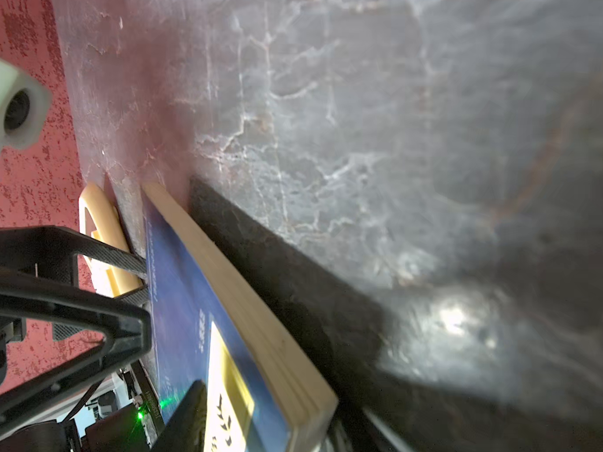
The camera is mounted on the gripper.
1. Depth check: which is nearer the camera, pixel x=137, y=75 or pixel x=87, y=18? Use a full sentence.
Checking pixel x=137, y=75 against pixel x=87, y=18, the one with less depth is pixel x=137, y=75.
2. Between pixel x=281, y=111 and pixel x=552, y=72, which is nearer the lens? Use a full sentence.
Comparing pixel x=552, y=72 and pixel x=281, y=111, the smaller distance from the camera belongs to pixel x=552, y=72.
3. Between pixel x=281, y=111 and pixel x=388, y=371, what's the distance in meters? No need to be exact. Use a full sentence.
Taking depth into account, pixel x=281, y=111 and pixel x=388, y=371 are 0.07 m apart.
4. Pixel x=388, y=371 — depth in meters? No need to be exact. Use a full sentence.
From where the picture was taken, pixel x=388, y=371 is about 0.08 m away.
